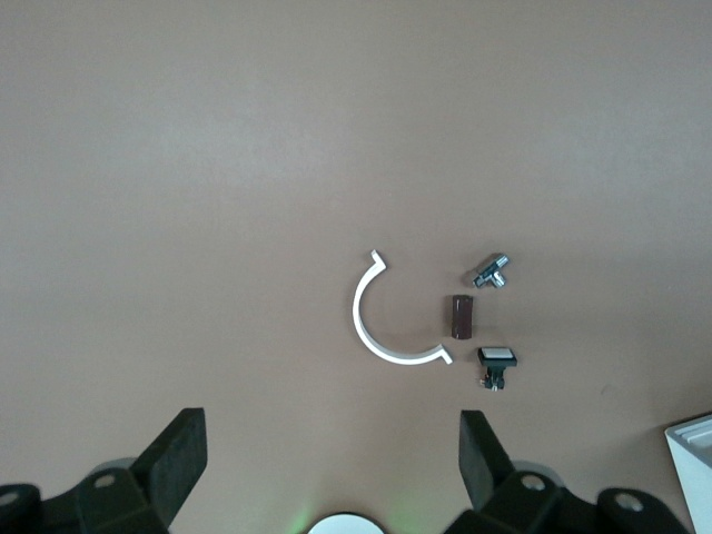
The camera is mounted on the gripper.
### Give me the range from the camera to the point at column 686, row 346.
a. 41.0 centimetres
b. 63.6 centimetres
b

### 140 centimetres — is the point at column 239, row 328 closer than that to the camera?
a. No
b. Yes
b

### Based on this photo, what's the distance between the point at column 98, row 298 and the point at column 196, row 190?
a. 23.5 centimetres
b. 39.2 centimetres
a

